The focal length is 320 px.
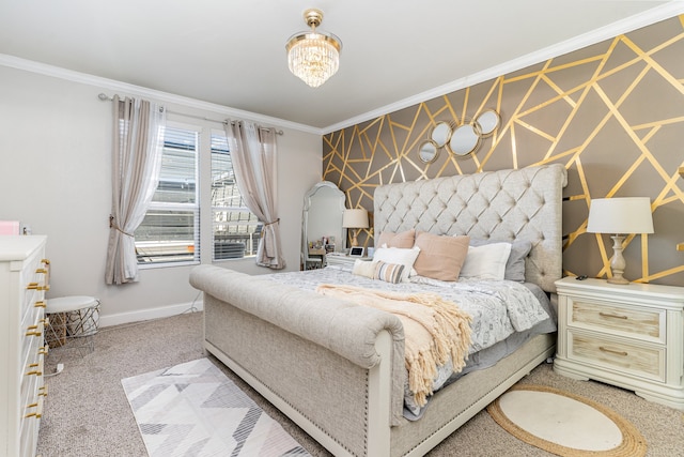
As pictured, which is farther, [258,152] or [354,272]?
[258,152]

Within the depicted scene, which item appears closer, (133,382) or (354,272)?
(133,382)

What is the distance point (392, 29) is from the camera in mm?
2471

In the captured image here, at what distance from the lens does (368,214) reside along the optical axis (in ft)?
14.3

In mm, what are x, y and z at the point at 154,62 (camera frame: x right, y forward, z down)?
(-1726, 2975, -1524)

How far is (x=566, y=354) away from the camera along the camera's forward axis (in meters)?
2.35

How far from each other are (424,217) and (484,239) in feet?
2.27

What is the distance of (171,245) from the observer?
152 inches

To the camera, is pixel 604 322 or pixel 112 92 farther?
pixel 112 92

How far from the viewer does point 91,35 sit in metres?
2.55

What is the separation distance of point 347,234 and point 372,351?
3503 mm

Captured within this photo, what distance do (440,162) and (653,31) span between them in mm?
1817

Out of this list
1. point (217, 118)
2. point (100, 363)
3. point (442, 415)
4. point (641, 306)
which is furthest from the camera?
point (217, 118)

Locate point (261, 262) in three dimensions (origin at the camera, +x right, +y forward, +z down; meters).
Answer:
(-1.11, 4.45, 0.47)

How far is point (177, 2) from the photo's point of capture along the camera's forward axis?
2.17 metres

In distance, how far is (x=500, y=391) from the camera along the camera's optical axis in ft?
6.56

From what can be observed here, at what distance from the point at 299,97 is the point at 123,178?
211 cm

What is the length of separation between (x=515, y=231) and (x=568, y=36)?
5.21ft

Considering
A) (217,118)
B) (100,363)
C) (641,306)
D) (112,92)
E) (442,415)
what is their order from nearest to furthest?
(442,415), (641,306), (100,363), (112,92), (217,118)

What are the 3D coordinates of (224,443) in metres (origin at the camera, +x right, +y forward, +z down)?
(-0.58, 1.62, 1.07)

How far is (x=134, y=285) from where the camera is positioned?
356cm

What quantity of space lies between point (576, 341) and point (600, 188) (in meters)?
1.17

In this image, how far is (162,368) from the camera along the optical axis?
2434 mm
